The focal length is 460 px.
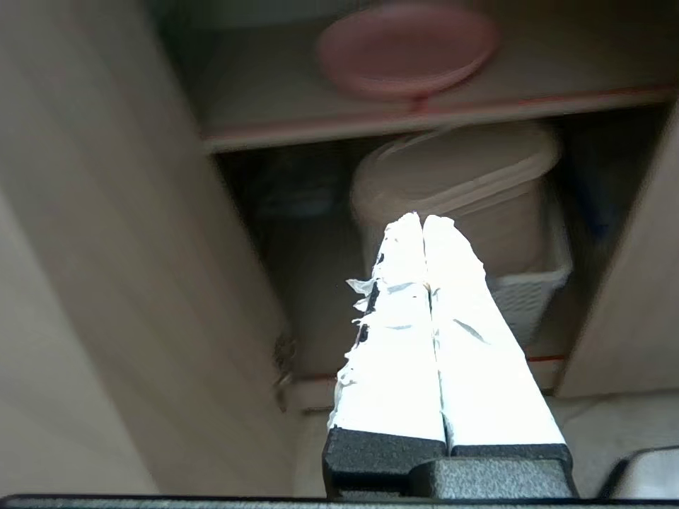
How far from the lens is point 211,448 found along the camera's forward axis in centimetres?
44.0

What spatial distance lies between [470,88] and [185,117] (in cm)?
28.0

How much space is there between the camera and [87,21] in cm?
31.8

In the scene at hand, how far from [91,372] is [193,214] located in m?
0.175

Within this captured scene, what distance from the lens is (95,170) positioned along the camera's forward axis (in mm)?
313

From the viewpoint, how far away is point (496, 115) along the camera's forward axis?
1.474ft

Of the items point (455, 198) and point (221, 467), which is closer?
point (221, 467)

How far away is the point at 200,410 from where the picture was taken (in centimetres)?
42.6

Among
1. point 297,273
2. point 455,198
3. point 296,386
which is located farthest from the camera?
point 297,273

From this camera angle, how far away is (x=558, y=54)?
18.86 inches

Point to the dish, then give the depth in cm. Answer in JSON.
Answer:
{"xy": [407, 47], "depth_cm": 54.6}

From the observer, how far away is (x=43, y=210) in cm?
27.3

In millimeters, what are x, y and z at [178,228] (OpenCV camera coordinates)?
(-135, -22, 406)

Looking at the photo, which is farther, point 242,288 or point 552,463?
point 242,288

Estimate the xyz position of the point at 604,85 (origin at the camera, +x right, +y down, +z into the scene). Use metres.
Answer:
(0.263, -0.169, 0.434)

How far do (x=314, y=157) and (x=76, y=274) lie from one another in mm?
838

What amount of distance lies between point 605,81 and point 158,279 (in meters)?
0.454

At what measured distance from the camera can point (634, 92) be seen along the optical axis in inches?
16.63
